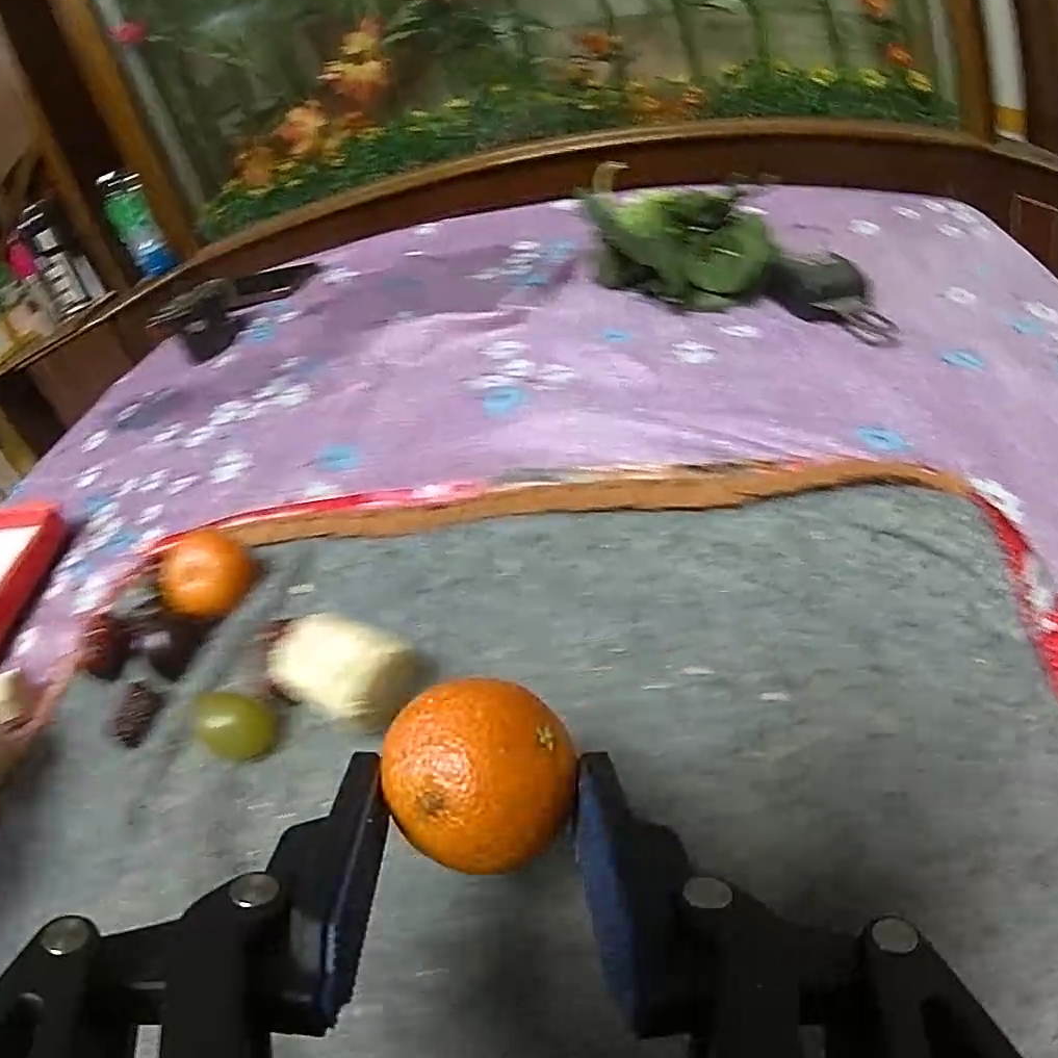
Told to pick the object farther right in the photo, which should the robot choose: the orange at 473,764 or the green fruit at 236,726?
the orange
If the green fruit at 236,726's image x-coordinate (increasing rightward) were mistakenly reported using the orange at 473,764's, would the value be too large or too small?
too large
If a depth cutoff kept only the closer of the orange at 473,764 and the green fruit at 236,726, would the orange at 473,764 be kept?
yes
